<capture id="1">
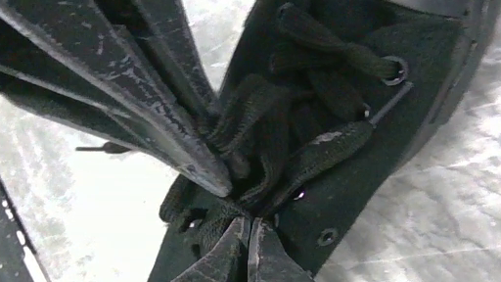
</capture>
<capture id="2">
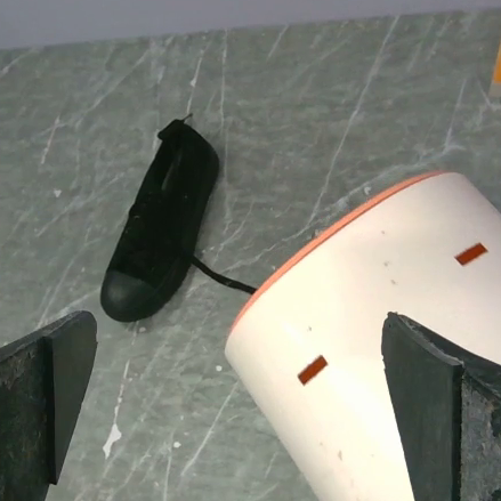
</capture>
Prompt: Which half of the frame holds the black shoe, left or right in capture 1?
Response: right

